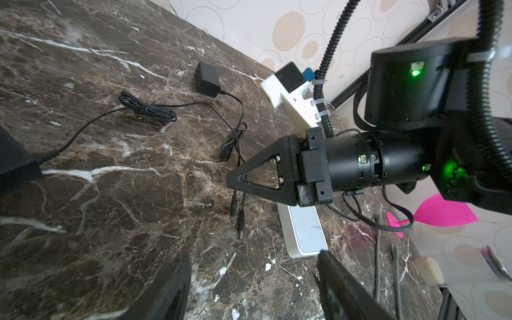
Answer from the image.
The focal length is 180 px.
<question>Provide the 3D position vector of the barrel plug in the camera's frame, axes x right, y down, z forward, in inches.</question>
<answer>[-1.1, 2.6, 9.2]</answer>
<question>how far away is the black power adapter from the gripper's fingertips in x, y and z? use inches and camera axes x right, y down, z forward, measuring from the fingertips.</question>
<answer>[-3.1, -7.0, 8.1]</answer>
